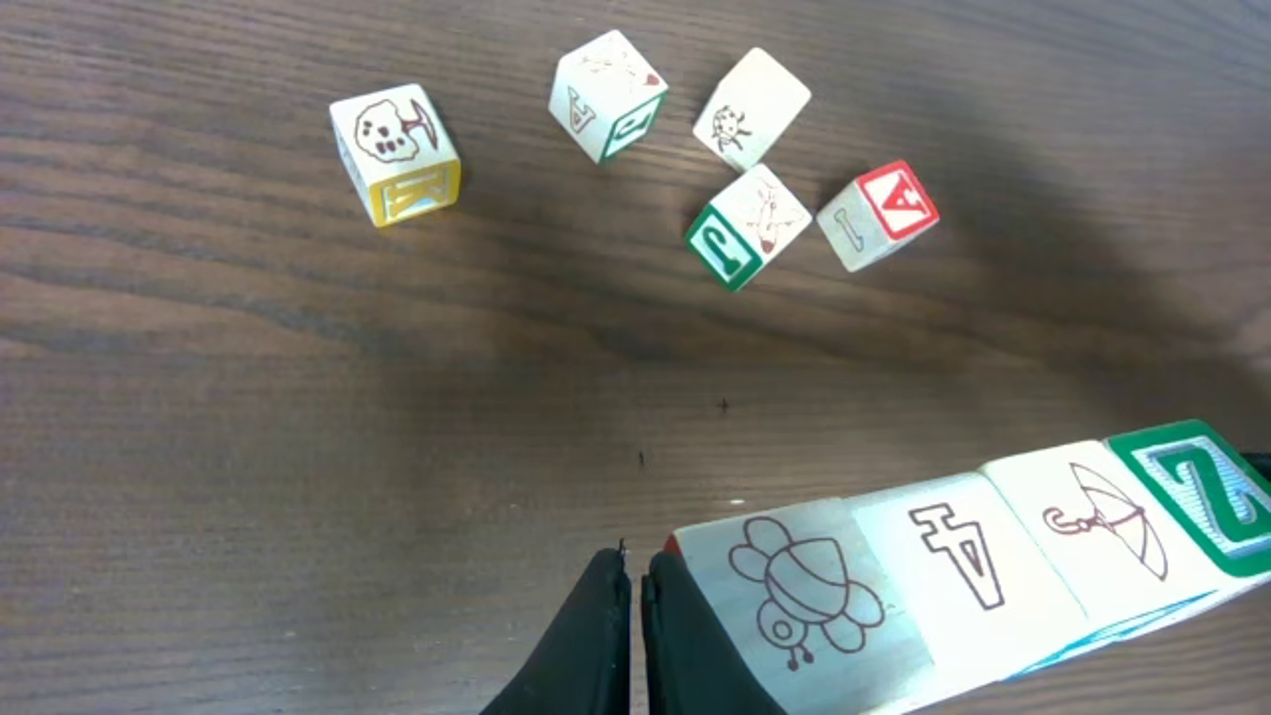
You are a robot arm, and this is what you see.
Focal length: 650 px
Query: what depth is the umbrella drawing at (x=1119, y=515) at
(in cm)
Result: 11.2 centimeters.
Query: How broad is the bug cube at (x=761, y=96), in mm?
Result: About 41 millimeters across.
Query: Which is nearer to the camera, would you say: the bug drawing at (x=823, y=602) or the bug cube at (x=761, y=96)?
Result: The bug drawing is closest.
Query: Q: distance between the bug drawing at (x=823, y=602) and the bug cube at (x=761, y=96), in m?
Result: approx 0.208 meters
